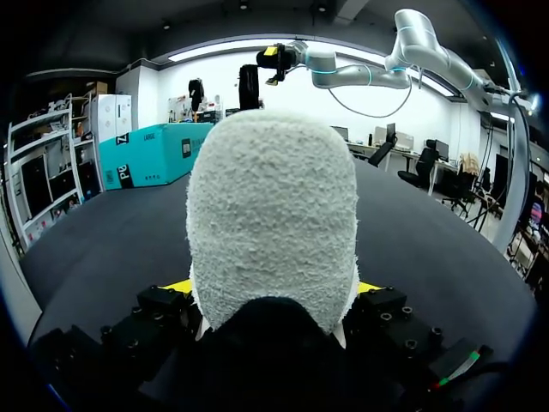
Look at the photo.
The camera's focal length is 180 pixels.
Input: Checking: how far is the spot at pixel <422, 233> from the spot at pixel <288, 106>, in centimetres?
Output: 316.0 centimetres.
Input: Quick one: depth of the spot at pixel <288, 106>, in centimetres?
Output: 276.5 centimetres.
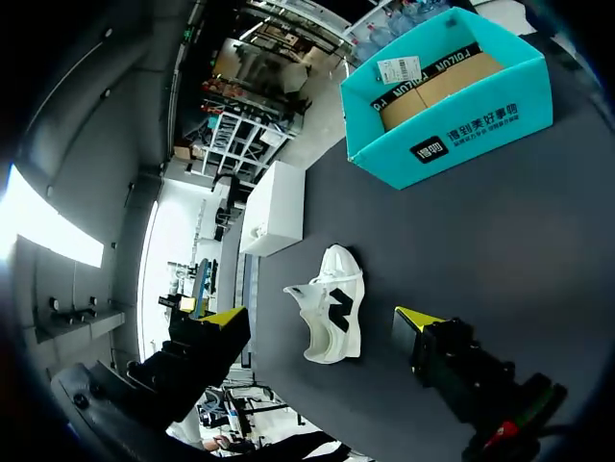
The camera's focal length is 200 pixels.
Input: Checking: how far is the spot at pixel <301, 264> from the spot at pixel <409, 234>, in centimetres?
Output: 42.5 centimetres.
Input: Quick one: depth of the spot at pixel <318, 298>, in centimetres?
Output: 41.8 centimetres.
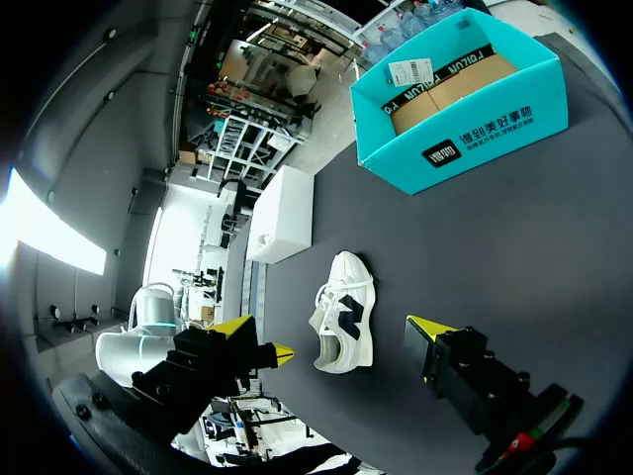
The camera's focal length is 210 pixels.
Input: Checking: how far is the spot at pixel <302, 272> from the spot at pixel <484, 319>, in centimetres?
Output: 61.4 centimetres.
Input: Quick one: depth of the spot at pixel <212, 236>, in centimetres?
Output: 376.7 centimetres.
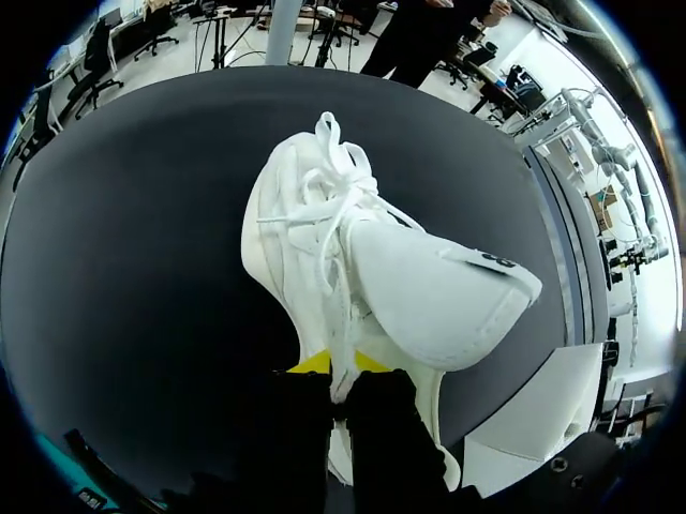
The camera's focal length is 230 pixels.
Input: Checking: how far is the spot at pixel <169, 191> from the spot at pixel <255, 116>, in centimetres?
Output: 15.7 centimetres.
Input: Quick one: depth of the spot at pixel <223, 272>, in centimetres?
Output: 19.4 centimetres.
